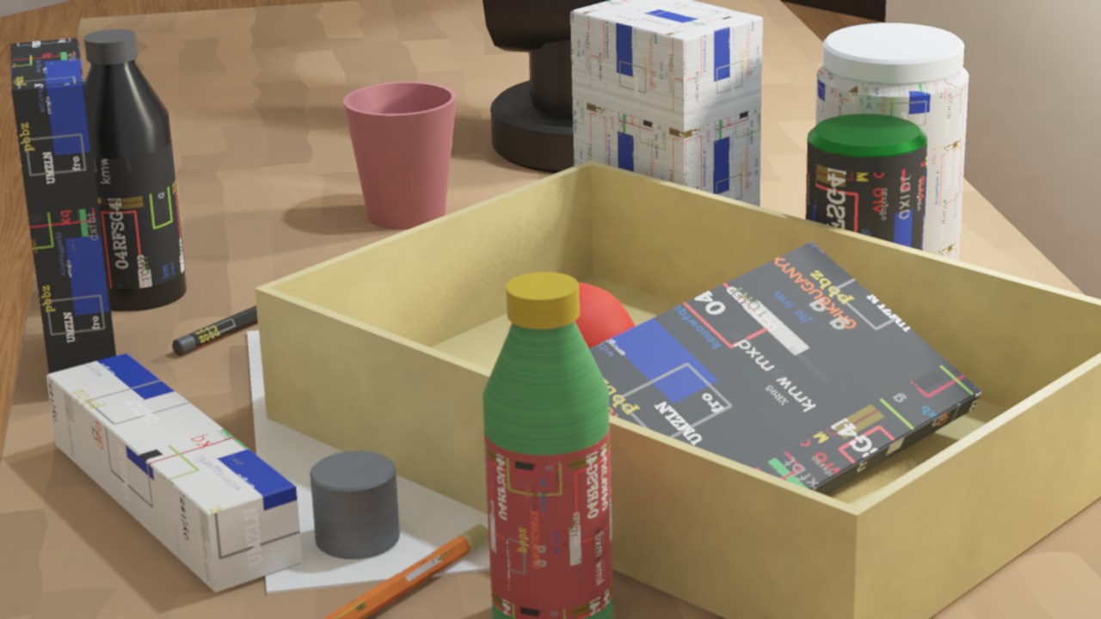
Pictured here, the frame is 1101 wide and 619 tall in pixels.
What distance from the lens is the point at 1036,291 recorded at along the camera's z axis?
106.7 centimetres

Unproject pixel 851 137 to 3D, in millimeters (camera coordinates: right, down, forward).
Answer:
(164, -94, 1151)

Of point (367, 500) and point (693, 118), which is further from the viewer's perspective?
point (693, 118)

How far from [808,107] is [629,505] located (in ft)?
2.362

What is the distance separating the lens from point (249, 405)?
114.2cm

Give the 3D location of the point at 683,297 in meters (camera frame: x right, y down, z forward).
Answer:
(0.078, -0.007, 1.240)

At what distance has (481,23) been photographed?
1.850 metres

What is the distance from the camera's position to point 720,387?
3.363 ft

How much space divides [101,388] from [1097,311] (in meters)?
0.501

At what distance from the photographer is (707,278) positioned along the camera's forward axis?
122.2 cm

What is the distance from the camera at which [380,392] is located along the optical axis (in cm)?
104.6

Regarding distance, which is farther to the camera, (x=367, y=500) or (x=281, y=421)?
(x=281, y=421)

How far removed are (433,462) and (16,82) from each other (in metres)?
0.299

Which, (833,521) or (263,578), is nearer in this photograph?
(833,521)

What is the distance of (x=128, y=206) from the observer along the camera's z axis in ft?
4.073

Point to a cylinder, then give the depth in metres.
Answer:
[354,505], 0.968 metres

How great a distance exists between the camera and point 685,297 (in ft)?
4.064

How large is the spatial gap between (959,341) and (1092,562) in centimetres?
18.0
